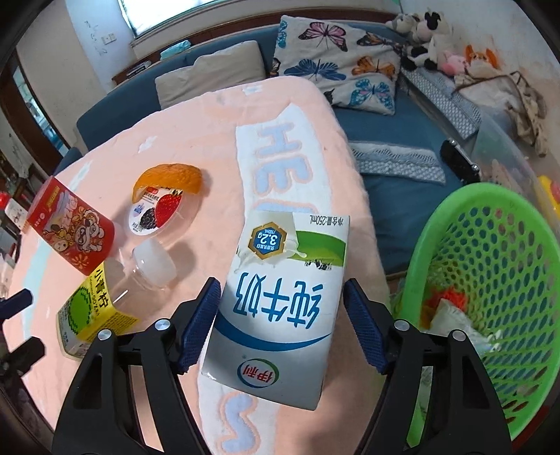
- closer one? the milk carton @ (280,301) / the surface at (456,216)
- Going with the milk carton @ (280,301).
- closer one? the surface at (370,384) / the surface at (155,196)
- Going with the surface at (370,384).
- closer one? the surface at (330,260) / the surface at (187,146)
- Going with the surface at (330,260).
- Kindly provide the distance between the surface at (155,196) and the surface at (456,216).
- It comes to 292 mm.
